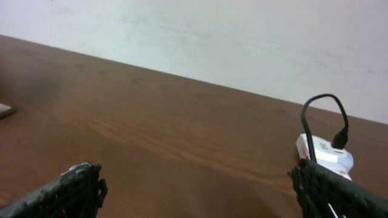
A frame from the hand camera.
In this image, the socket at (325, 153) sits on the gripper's right.
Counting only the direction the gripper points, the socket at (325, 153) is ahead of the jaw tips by 0.18 metres.
